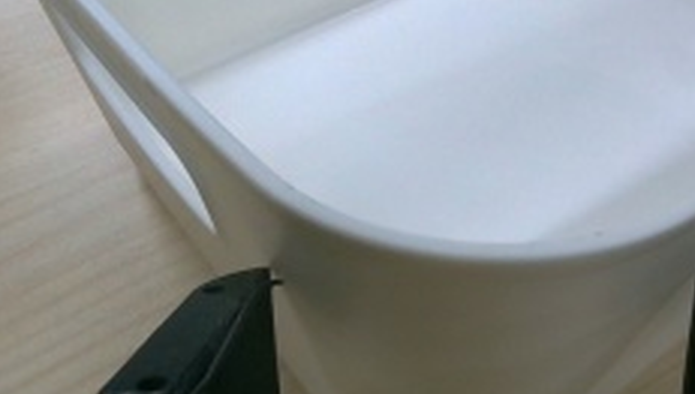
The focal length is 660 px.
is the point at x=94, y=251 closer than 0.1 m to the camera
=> no
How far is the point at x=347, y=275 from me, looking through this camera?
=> 7.9 cm
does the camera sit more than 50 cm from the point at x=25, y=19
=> no
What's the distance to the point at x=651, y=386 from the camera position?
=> 15.1 cm
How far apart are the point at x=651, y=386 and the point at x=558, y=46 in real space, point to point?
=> 13.3 cm
